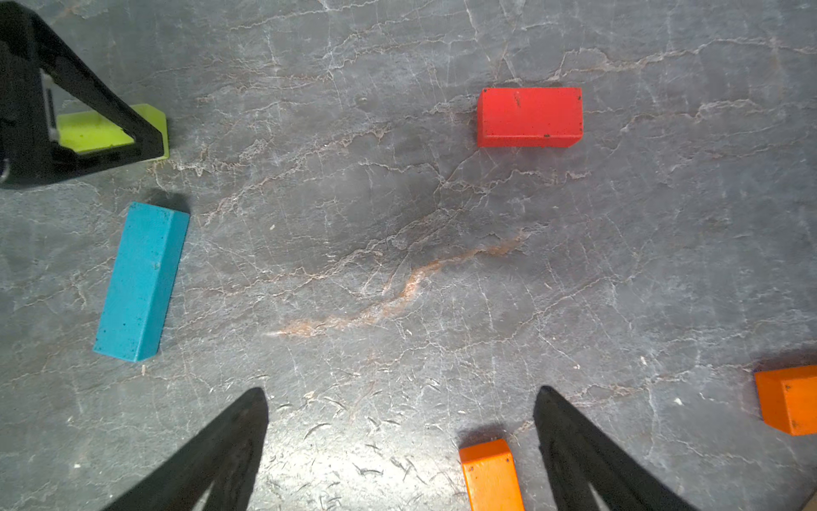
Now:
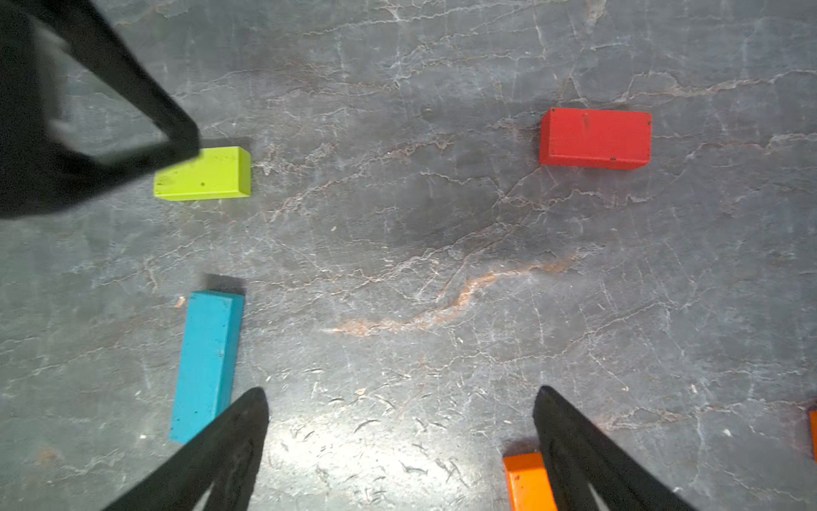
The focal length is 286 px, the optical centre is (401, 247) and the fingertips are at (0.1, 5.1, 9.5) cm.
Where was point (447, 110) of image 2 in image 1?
[382, 98]
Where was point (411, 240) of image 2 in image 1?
[353, 233]
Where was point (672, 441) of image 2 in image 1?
[625, 415]
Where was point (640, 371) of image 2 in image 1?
[590, 348]
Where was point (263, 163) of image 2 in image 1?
[195, 164]
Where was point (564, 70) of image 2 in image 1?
[496, 51]
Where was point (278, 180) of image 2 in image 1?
[211, 181]
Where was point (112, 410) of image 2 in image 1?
[41, 440]
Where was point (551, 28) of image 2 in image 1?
[481, 10]
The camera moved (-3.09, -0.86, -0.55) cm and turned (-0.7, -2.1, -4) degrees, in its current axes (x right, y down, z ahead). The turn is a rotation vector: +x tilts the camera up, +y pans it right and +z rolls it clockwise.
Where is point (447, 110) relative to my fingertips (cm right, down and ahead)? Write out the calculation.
Match in image 1: (382, 98)
Lens distortion: small
Without the rotation = (382, 98) rotated by (0.7, 2.1, 4) degrees = (403, 93)
Shift in x = 403 - 447 = -44 px
Pixels from centre = 403 - 401 = 2 px
Depth = (focal length · move right - pixels from centre · move ahead) / shift = (286 · (-3.09) - 2 · (-0.55)) / (-44) = (-883.74 - (-1.1)) / (-44) = -882.64 / (-44) = 20.1 cm
Right of the camera ≈ 3.2 cm
Down from the camera ≈ -9.0 cm
Offset = (right, down, depth) - fingertips = (3.2, -9.0, 20.1) - (0.1, 5.1, 9.5) = (3.1, -14.1, 10.6) cm
Between the fingers? no
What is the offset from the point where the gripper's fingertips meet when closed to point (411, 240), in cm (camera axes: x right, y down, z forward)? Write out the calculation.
Match in image 1: (353, 233)
Lens distortion: small
Without the rotation = (353, 233) rotated by (0.7, 2.1, 4) degrees = (365, 227)
Shift in x = 365 - 411 = -46 px
Pixels from centre = 365 - 401 = -36 px
Depth = (focal length · move right - pixels from centre · move ahead) / shift = (286 · (-3.09) - (-36) · (-0.55)) / (-46) = (-883.74 - 19.8) / (-46) = -903.54 / (-46) = 19.6 cm
Right of the camera = (x - centre x) · depth / focal length = (411 - 401) · 19.6 / 286 = 0.7 cm
Down from the camera = (y - centre y) · depth / focal length = (240 - 247) · 19.6 / 286 = -0.5 cm
Offset = (right, down, depth) - fingertips = (0.7, -0.5, 19.6) - (0.1, 5.1, 9.5) = (0.6, -5.6, 10.1) cm
Between the fingers? no
